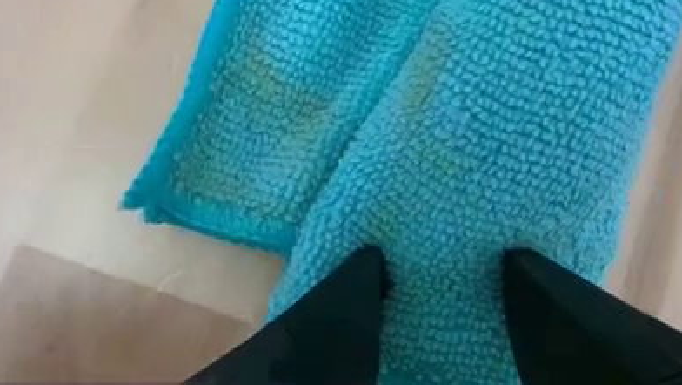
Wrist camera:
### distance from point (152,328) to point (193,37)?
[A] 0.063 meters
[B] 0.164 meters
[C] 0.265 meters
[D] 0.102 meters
[A] 0.063 meters

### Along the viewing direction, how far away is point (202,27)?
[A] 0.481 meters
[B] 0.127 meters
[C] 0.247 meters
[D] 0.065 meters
[B] 0.127 meters

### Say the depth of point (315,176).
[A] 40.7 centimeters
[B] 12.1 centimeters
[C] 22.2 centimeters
[B] 12.1 centimeters

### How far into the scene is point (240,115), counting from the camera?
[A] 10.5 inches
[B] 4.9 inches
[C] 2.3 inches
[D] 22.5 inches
[B] 4.9 inches

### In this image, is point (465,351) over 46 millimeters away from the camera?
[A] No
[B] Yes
[B] Yes

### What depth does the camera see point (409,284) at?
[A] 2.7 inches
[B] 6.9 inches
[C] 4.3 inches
[C] 4.3 inches

